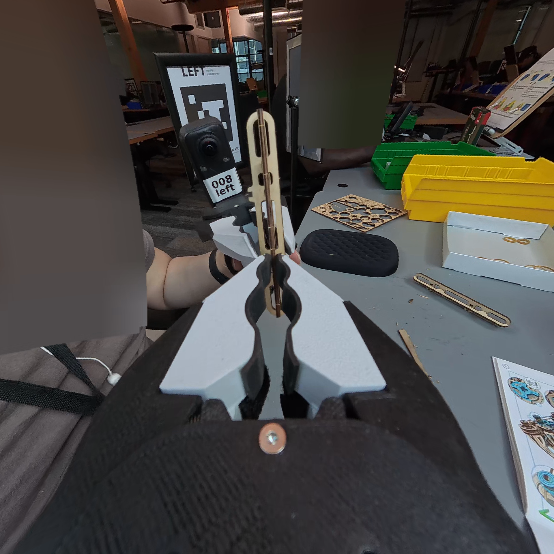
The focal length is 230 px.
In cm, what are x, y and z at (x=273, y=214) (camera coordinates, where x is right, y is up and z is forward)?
(-0.2, 3.7, 13.8)

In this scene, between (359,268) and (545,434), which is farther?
(359,268)

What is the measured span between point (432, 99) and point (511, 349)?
672.3 cm

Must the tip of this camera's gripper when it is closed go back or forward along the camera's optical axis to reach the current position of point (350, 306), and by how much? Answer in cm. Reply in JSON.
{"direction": "back", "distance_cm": 6.0}

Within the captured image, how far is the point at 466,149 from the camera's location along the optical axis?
767 millimetres

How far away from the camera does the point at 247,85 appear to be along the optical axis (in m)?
4.974

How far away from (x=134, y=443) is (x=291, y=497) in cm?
3.7

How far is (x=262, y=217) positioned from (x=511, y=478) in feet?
0.988

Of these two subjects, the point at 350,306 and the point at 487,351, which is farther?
the point at 487,351

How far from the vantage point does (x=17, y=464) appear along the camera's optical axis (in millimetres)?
180

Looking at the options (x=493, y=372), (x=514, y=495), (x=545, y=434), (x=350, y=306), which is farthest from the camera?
(x=493, y=372)

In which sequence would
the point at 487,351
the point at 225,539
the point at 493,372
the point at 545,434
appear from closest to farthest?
the point at 225,539 < the point at 545,434 < the point at 493,372 < the point at 487,351

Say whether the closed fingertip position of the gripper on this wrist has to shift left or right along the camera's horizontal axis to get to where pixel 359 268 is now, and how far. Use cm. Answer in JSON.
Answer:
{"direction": "right", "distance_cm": 14.8}

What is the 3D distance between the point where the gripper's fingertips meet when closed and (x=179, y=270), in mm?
298

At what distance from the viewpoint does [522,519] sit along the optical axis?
180 mm

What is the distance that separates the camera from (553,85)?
0.794 meters

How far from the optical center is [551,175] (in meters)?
0.518

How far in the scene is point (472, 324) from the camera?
12.69 inches

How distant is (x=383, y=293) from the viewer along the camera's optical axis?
1.243 ft

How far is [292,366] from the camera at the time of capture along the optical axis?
0.071 meters

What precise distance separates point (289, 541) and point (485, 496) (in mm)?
39

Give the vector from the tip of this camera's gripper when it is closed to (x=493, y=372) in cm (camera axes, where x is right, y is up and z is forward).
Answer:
(25.3, -12.5, 11.7)

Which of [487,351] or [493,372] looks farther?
[487,351]

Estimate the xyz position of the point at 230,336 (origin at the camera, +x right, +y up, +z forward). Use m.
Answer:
(-0.016, -0.020, 0.080)

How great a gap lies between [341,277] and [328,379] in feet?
1.195

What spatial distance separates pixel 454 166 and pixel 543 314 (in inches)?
18.28

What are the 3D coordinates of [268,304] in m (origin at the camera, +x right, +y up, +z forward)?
(-0.006, -0.019, 0.156)
